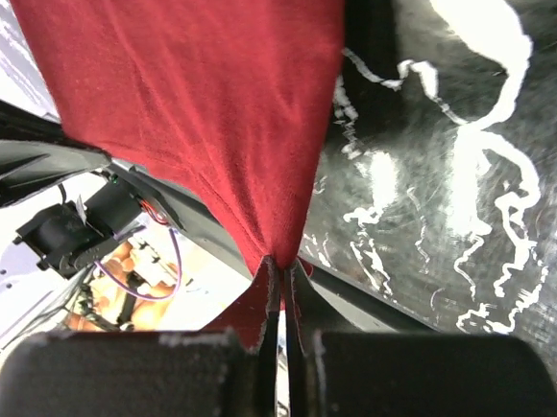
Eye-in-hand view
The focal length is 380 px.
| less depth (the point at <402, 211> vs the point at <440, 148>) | point at <440, 148> |
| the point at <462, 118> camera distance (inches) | 4.0 |
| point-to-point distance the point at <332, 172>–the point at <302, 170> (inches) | 1.2 |
